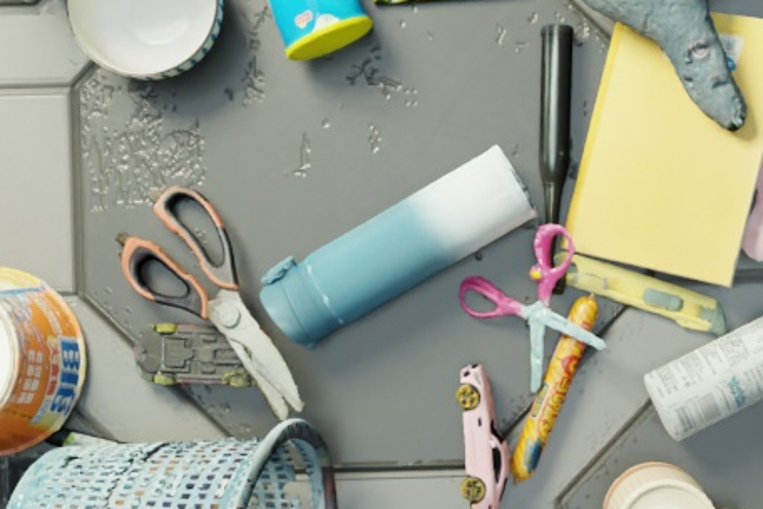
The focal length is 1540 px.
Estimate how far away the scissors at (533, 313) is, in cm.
119.8
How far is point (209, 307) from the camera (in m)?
1.172
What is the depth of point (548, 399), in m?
1.201
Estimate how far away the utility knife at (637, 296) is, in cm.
121.9
